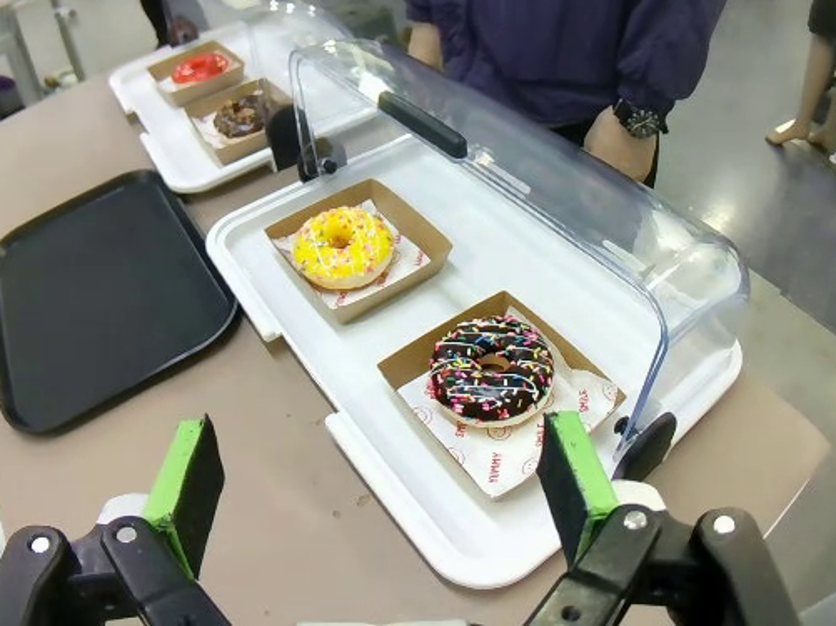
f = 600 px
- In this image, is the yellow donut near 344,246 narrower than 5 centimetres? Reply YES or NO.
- NO.
